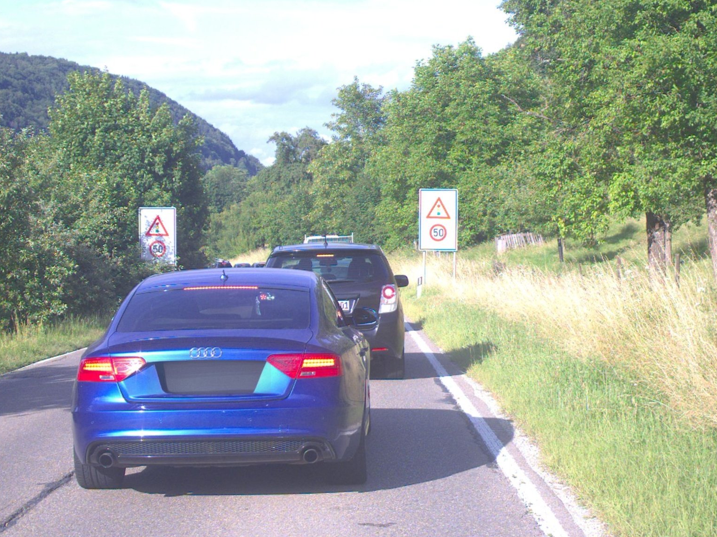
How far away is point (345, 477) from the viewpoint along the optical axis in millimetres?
9828

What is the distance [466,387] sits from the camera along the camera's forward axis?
57.4 ft

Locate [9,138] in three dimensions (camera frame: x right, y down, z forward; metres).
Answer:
(-6.91, -2.55, 31.80)

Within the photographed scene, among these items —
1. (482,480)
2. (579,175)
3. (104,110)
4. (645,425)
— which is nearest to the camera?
(482,480)

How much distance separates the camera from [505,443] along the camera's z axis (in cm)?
1250

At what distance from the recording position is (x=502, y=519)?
895cm

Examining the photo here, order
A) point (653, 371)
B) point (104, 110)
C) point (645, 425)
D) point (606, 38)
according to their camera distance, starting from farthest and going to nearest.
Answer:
1. point (104, 110)
2. point (606, 38)
3. point (653, 371)
4. point (645, 425)

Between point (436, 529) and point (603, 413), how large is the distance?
4910 mm

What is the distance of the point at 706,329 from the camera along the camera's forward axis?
14.1 m

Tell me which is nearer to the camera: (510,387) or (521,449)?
(521,449)

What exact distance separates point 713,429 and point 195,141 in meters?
51.3

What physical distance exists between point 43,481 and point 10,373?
12.1 m

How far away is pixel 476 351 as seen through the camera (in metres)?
22.5

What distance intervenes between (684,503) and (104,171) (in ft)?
169

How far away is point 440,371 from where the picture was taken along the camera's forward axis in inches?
788

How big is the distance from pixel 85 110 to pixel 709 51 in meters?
40.1

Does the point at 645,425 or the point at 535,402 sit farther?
the point at 535,402

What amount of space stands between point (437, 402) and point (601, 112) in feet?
35.8

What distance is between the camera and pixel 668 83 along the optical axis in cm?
2397

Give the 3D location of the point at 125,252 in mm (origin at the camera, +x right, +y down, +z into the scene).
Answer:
(-7388, -518, 50968)

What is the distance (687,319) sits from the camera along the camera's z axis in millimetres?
15095

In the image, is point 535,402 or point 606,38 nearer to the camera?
point 535,402

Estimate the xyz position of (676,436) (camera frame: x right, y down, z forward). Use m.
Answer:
(2.32, 1.22, 11.67)
